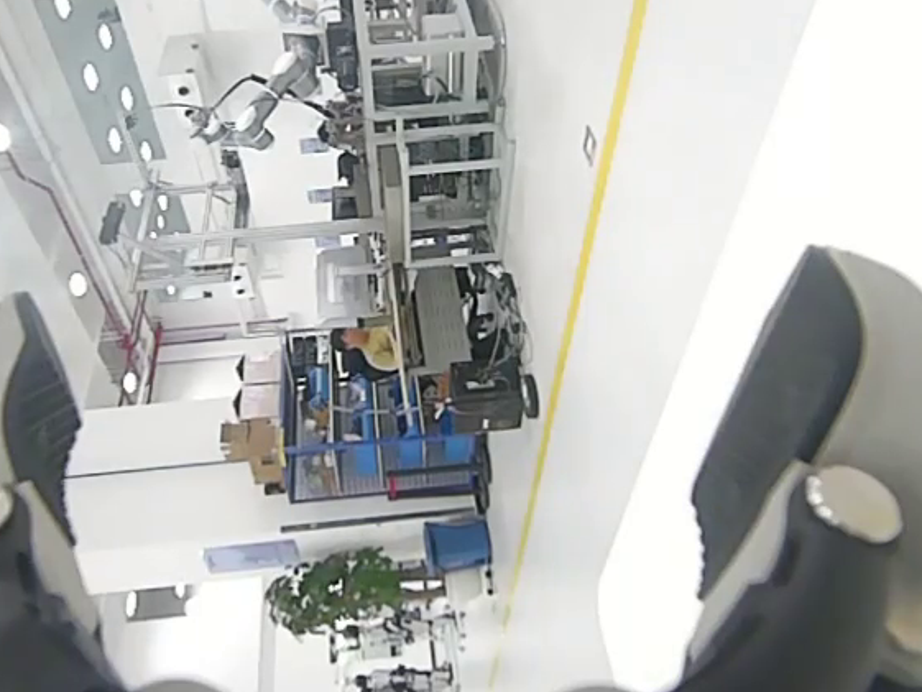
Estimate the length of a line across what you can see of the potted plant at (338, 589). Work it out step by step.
Real span ≈ 109.6 cm
Edge pixels: (268, 612), (398, 570)
Apparent span = √((398 - 268)² + (612 - 570)²) = 137 px
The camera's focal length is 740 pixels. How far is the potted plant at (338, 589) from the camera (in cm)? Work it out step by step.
Distance from the camera = focal length × real span / apparent span = 740 × 109.6 / 137 = 592.0 cm
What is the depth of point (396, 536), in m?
5.912
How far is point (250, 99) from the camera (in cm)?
419.3
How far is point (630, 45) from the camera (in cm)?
231.8
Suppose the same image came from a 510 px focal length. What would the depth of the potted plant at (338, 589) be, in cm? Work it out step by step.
Distance from the camera = focal length × real span / apparent span = 510 × 109.6 / 137 = 408.0 cm
